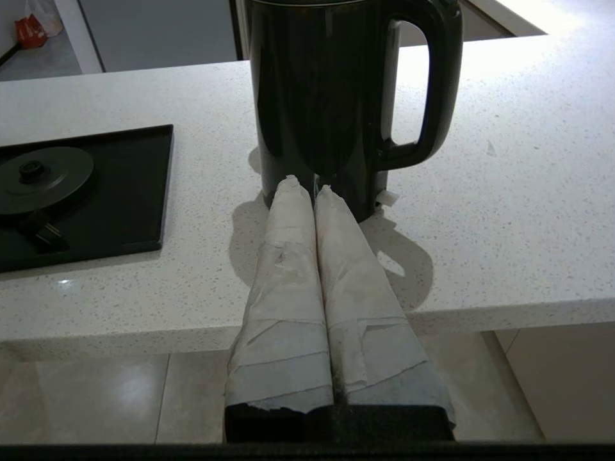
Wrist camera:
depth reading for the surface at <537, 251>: 37cm
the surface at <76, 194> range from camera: 43cm
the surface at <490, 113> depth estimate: 55cm
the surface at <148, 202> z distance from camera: 43cm
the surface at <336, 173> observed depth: 35cm
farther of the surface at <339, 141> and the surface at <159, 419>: the surface at <159, 419>
